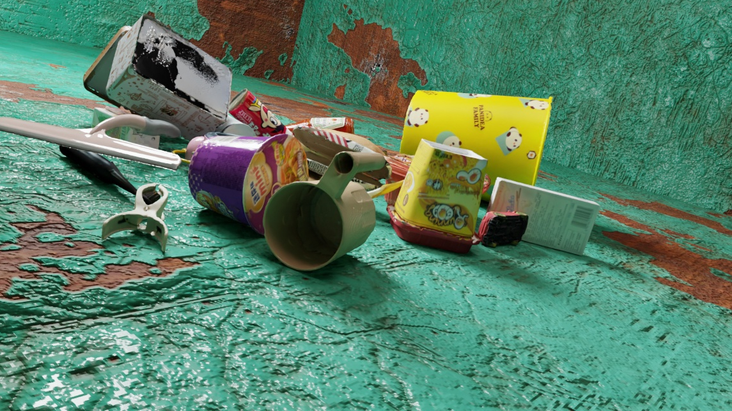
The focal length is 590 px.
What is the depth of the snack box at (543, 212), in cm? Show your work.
Edges: (488, 203), (592, 230)
True span ≈ 16.5 cm
Apparent span = √((592 - 488)² + (230 - 203)²) = 107 px
Depth = focal length × true span / apparent span = 590 × 16.5 / 107 = 91.0 cm
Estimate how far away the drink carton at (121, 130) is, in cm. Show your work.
Edges: (92, 119), (159, 137)
True span ≈ 10.6 cm
Apparent span = √((159 - 92)² + (137 - 119)²) = 69 px
Depth = focal length × true span / apparent span = 590 × 10.6 / 69 = 90.6 cm
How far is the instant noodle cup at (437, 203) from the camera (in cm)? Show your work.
Edges: (449, 146), (428, 246)
True span ≈ 13.6 cm
Apparent span = √((449 - 428)² + (246 - 146)²) = 102 px
Depth = focal length × true span / apparent span = 590 × 13.6 / 102 = 78.7 cm
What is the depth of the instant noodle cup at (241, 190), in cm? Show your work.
Edges: (188, 177), (308, 177)
True span ≈ 13.3 cm
Apparent span = 308 - 188 = 120 px
Depth = focal length × true span / apparent span = 590 × 13.3 / 120 = 65.4 cm
